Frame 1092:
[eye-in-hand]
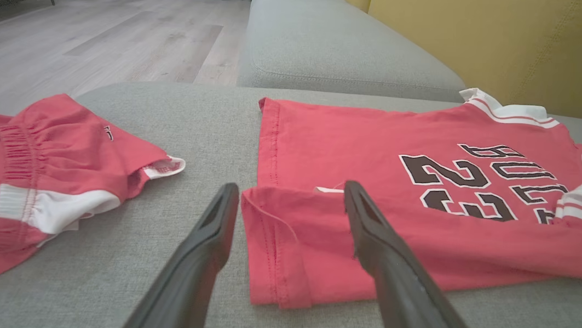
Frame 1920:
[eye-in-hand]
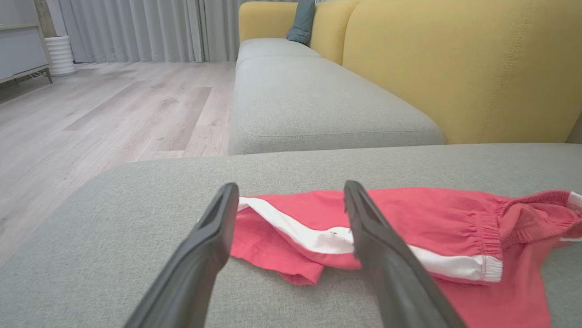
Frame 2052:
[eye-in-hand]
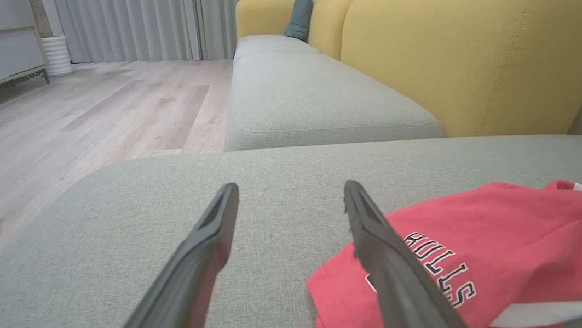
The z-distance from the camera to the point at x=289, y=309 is 20cm.
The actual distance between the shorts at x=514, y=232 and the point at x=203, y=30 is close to 381cm.
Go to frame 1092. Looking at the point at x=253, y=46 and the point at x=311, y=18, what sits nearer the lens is the point at x=253, y=46.
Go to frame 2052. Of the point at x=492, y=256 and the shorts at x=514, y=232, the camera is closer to the point at x=492, y=256.
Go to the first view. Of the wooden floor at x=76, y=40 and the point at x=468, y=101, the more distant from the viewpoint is the wooden floor at x=76, y=40.
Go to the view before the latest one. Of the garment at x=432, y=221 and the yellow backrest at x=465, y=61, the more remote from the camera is the yellow backrest.
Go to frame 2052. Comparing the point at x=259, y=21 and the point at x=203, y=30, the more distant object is the point at x=203, y=30.
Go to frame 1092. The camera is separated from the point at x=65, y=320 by 14cm.
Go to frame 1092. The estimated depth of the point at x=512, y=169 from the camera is 27cm.
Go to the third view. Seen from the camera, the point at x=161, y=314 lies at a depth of 6cm.
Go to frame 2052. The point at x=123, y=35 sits 323cm from the camera.
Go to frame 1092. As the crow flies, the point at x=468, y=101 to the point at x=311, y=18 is 68cm.
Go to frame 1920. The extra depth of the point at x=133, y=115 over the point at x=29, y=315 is 148cm.
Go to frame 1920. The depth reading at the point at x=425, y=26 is 84cm.
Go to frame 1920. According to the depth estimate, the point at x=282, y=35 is 262cm from the camera.
